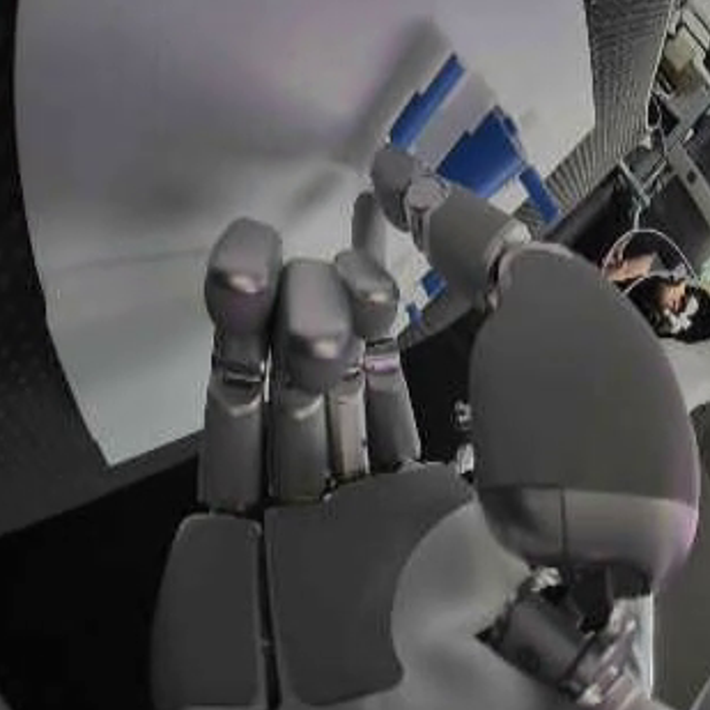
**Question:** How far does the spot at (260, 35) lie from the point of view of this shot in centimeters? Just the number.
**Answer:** 6.2

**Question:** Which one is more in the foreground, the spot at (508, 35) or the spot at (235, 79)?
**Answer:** spot at (235, 79)

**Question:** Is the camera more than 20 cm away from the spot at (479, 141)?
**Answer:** nope

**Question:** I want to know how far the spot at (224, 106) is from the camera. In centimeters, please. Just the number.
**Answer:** 7.5

